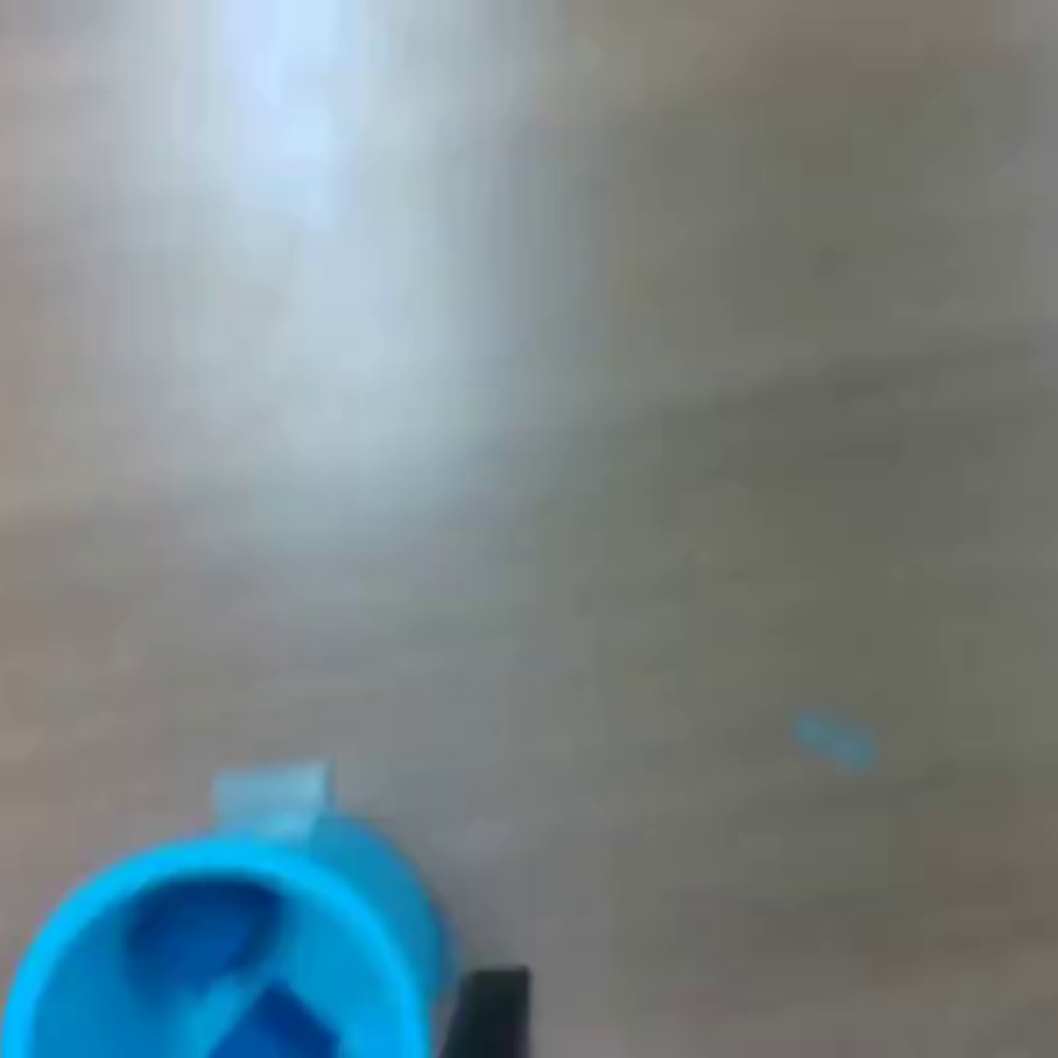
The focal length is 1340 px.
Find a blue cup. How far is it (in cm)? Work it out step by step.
Location: (225, 970)
Edge pixels: (54, 912), (439, 912)
Size in pixels = 439 - 54 = 385 px
Actual size ≈ 10.3 cm
Depth = focal length · actual size / size in pixels = 1340 · 10.3 / 385 = 35.8 cm
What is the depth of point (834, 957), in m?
0.386
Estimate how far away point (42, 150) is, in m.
0.374
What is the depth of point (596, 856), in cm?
38.4
